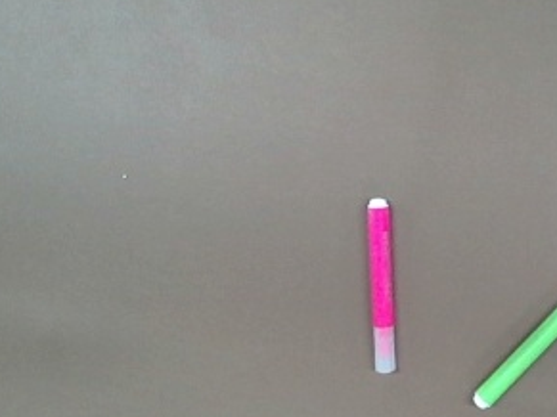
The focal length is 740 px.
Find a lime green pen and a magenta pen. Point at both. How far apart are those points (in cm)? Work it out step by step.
Lime green pen: pixel (538, 341), depth ≈ 55.7 cm
Magenta pen: pixel (381, 287), depth ≈ 56.0 cm
Offset across the image ≈ 12.5 cm
Depth offset = 56.0 − 55.7 = 0.3 cm
Total distance = √(offset across the image² + depth offset²) = √(12.5² + 0.3²) = 12.5 cm
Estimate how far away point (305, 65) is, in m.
0.553
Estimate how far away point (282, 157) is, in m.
0.563
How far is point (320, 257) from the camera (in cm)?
57.0
